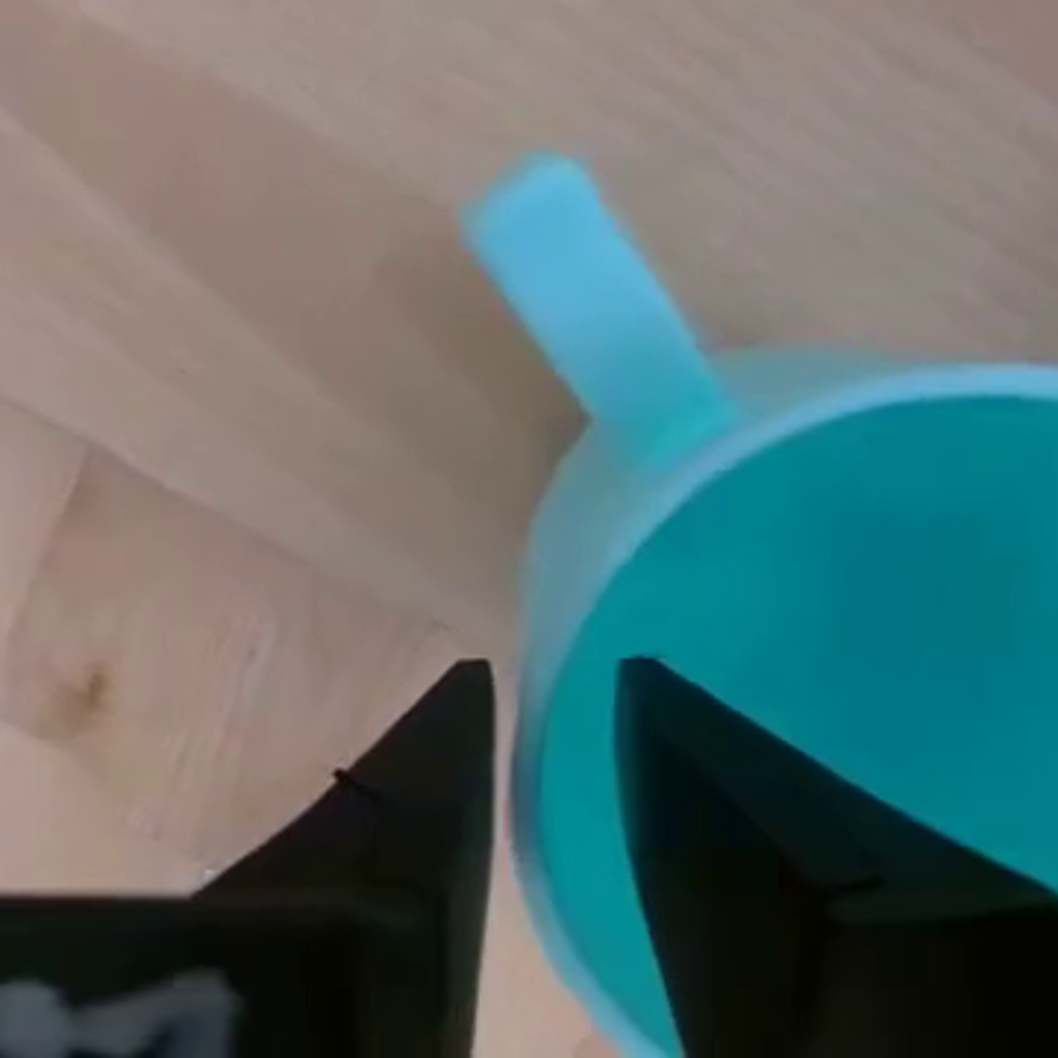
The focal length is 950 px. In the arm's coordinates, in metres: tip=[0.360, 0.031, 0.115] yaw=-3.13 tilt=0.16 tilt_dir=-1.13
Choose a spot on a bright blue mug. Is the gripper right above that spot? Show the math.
Bright blue mug: pixel (1006, 583)
Spot straight below the gripper: (540, 546)
Gap right in the image ≈ 0.063 m
Gap up in the image ≈ 0.007 m (measured parallel to the ground, though from here the point appears below the landing spot)
Image right, in the arm's axes = (cos(yaw), sin(yaw)) = (cos(-3.13), sin(-3.13)) = (-1.000, -0.012)
Image up, in the arm's axes = (-sin(yaw), cos(yaw)) = (0.012, -1.000)
Move = gap right · image right + gap up · image up = 0.063 · (-1.000, -0.012) + 0.007 · (0.012, -1.000) = (-0.063, -0.008) m
Goal = tip + move = (0.360, 0.031) + (-0.063, -0.008) = (0.297, 0.023) m
Distance to move = √((-0.063)² + (-0.008)²) = 0.064 m
Lined up (within 0.02 m)? 0.064 ≥ 0.02, so no
